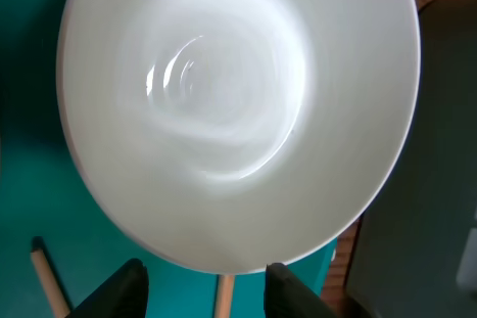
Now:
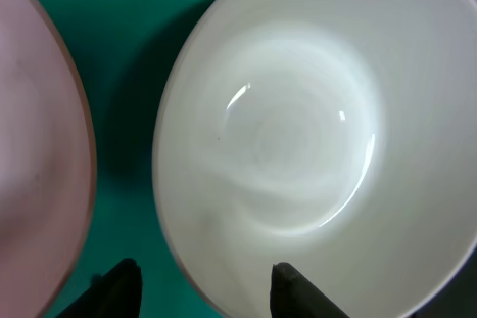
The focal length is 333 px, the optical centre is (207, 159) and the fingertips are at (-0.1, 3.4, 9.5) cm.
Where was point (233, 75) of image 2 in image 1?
[154, 20]
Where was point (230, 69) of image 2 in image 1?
[149, 13]
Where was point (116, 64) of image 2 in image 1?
[15, 26]
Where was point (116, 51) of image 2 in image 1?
[13, 15]
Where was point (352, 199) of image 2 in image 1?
[289, 138]
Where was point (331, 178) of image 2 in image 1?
[267, 118]
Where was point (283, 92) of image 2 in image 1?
[209, 35]
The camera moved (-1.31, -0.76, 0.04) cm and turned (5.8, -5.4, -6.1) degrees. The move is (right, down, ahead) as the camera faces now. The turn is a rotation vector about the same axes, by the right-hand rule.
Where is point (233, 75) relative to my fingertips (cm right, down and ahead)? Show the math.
Match in image 1: (154, 20)
Lens distortion: small
Corrected for the turn = (154, 20) rotated by (-5.8, 5.4, 6.1) degrees = (200, 56)
Shift in x = 200 - 233 = -33 px
Pixels from centre = 200 - 207 = -7 px
Depth = (focal length × move right - pixels from centre × move ahead) / shift = (333 × (-1.31) - (-7) × 0.04) / (-33) = (-436.23 - (-0.28)) / (-33) = -435.95 / (-33) = 13.2 cm
Right of the camera = (x - centre x) × depth / focal length = (233 - 207) × 13.2 / 333 = 1.0 cm
Down from the camera = (y - centre y) × depth / focal length = (75 - 159) × 13.2 / 333 = -3.3 cm
From the fingertips = (right, down, depth) - fingertips = (1.0, -3.3, 13.2) - (-0.1, 3.4, 9.5) = (1.1, -6.7, 3.7) cm
Between the fingers? no
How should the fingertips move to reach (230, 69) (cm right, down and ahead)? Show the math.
Match in image 1: (149, 13)
Lens distortion: small
Corrected for the turn = (149, 13) rotated by (-5.8, 5.4, 6.1) degrees = (196, 49)
Shift in x = 196 - 230 = -34 px
Pixels from centre = 196 - 207 = -11 px
Depth = (focal length × move right - pixels from centre × move ahead) / shift = (333 × (-1.31) - (-11) × 0.04) / (-34) = (-436.23 - (-0.44)) / (-34) = -435.79 / (-34) = 12.8 cm
Right of the camera = (x - centre x) × depth / focal length = (230 - 207) × 12.8 / 333 = 0.9 cm
Down from the camera = (y - centre y) × depth / focal length = (69 - 159) × 12.8 / 333 = -3.5 cm
From the fingertips = (right, down, depth) - fingertips = (0.9, -3.5, 12.8) - (-0.1, 3.4, 9.5) = (1.0, -6.9, 3.3) cm
Between the fingers? no
